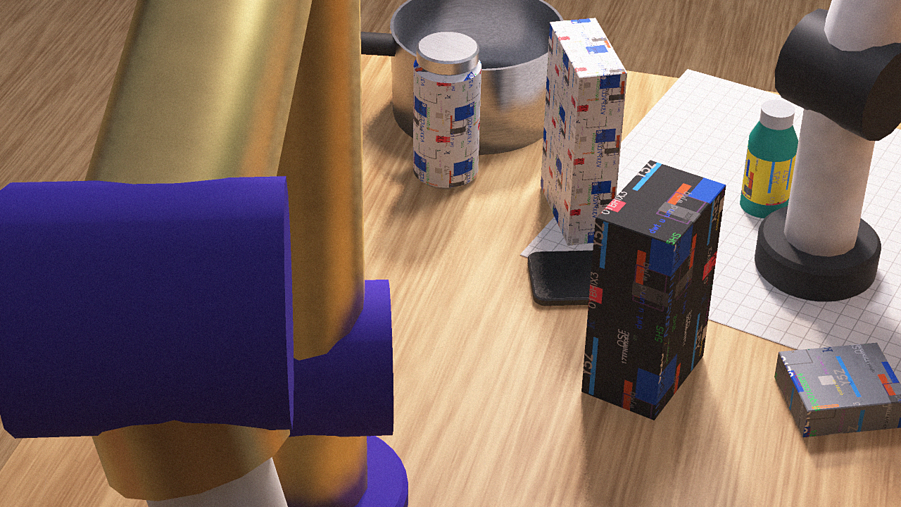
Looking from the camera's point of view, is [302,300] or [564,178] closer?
[302,300]

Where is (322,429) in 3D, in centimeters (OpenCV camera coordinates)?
(-8.6, 11.8, 116.6)

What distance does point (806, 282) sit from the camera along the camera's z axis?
4.868 feet

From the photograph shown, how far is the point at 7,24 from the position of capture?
11.945 ft

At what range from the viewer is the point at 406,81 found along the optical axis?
1.665 m

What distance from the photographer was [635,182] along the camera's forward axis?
1.334 meters

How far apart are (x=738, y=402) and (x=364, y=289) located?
38.1cm

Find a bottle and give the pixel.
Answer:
[769,160]

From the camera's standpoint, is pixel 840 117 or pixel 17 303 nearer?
pixel 17 303

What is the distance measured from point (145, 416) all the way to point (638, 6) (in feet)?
10.342

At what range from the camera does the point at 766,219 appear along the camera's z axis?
1534 millimetres

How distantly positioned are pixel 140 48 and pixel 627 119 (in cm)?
100.4

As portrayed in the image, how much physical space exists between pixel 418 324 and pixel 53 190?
773 millimetres

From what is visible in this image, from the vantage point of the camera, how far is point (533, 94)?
1.656 metres

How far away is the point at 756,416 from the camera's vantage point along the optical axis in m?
1.378

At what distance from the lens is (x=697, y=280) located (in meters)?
1.349

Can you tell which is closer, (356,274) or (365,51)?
(356,274)

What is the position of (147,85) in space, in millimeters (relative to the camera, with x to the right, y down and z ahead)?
(-132, -73, 759)
